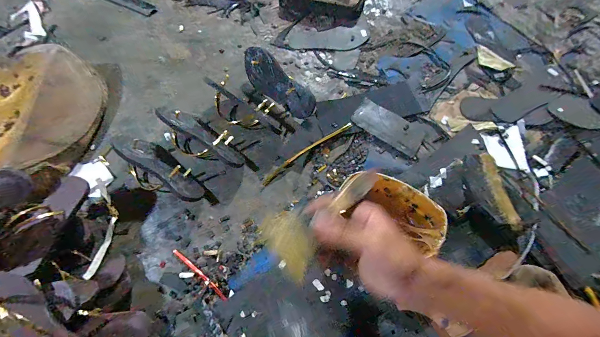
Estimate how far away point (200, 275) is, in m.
0.576
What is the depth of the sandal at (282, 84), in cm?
72.4
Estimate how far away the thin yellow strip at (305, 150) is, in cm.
67.7
